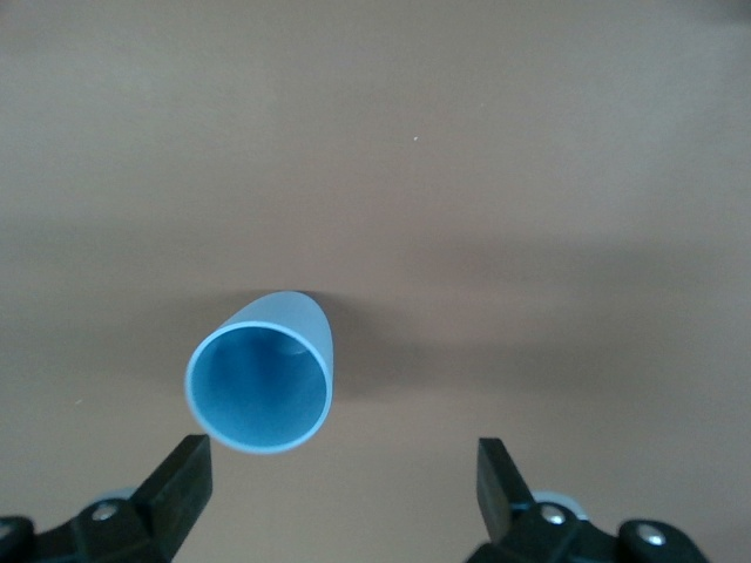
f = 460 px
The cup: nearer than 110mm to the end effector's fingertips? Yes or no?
no
